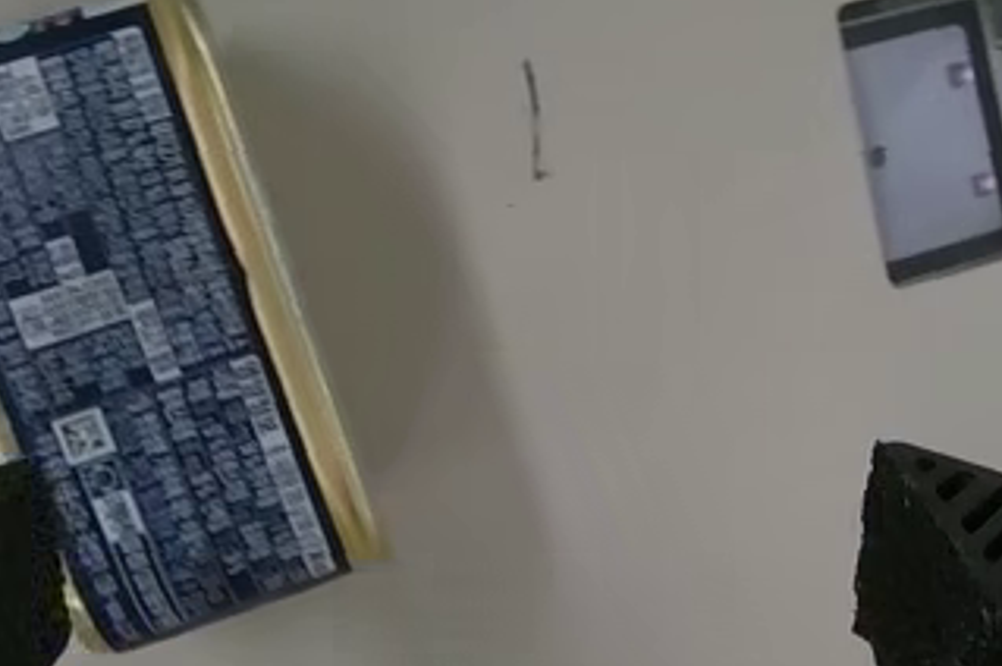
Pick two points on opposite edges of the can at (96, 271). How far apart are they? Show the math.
Actual size ≈ 9.1 cm
Endpoints: (12, 27), (218, 620)
Apparent size = √((218 - 12)² + (620 - 27)²) = 628 px
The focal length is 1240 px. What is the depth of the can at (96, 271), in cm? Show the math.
Depth = focal length × actual size / apparent size = 1240 × 9.1 / 628 = 18.0 cm
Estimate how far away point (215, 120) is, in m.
0.176
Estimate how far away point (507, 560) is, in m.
0.260
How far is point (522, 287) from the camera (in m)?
0.251
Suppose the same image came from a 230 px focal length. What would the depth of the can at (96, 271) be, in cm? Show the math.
Depth = focal length × actual size / apparent size = 230 × 9.1 / 628 = 3.3 cm
